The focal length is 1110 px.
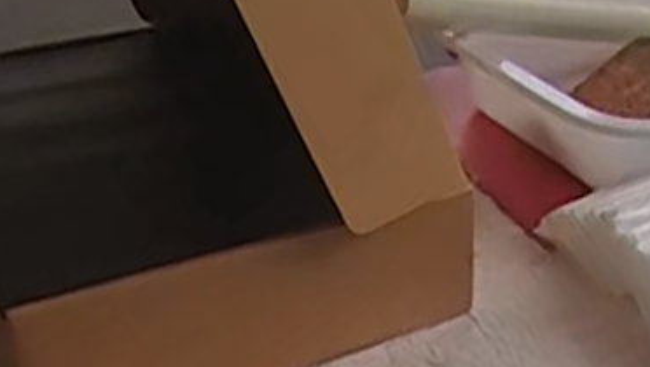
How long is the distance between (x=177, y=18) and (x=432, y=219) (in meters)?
0.34

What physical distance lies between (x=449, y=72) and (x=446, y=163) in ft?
0.72

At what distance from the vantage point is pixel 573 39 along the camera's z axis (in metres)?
0.89

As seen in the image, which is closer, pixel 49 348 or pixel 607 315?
pixel 49 348

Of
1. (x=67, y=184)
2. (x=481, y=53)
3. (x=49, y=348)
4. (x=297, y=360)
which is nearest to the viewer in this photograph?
(x=49, y=348)

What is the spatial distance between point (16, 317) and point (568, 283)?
0.32 meters

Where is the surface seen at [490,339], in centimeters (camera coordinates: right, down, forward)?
(9.5, 9.0, 63.1)

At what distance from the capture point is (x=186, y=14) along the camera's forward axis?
0.86m

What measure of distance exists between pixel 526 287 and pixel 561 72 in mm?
283

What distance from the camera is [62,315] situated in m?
0.54

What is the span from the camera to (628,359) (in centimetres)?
59.7

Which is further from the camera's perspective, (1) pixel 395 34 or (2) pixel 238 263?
(1) pixel 395 34

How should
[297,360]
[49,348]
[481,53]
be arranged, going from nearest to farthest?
[49,348] → [297,360] → [481,53]

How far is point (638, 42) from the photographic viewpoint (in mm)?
869

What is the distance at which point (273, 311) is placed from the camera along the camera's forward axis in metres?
0.58

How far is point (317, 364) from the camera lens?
0.61m

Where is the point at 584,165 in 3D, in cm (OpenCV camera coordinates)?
(17.7, -1.3, 74.6)

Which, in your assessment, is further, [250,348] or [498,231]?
[498,231]

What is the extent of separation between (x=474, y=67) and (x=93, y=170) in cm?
34.5

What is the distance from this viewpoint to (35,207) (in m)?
0.71

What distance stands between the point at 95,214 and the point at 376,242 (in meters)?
0.22

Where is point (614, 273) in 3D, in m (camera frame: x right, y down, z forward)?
(0.171, 0.053, 0.644)

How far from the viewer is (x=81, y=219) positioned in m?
0.72
